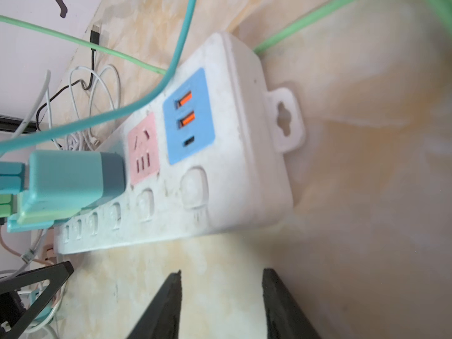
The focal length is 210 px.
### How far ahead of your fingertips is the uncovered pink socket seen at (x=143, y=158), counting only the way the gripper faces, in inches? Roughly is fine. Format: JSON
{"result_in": 2}

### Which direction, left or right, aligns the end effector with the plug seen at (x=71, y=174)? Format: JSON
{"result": "left"}

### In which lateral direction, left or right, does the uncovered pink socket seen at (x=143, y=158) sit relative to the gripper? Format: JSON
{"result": "left"}

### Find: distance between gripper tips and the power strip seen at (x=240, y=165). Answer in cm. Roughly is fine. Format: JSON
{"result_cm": 5}

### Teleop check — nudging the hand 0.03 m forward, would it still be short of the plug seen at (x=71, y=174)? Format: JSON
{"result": true}

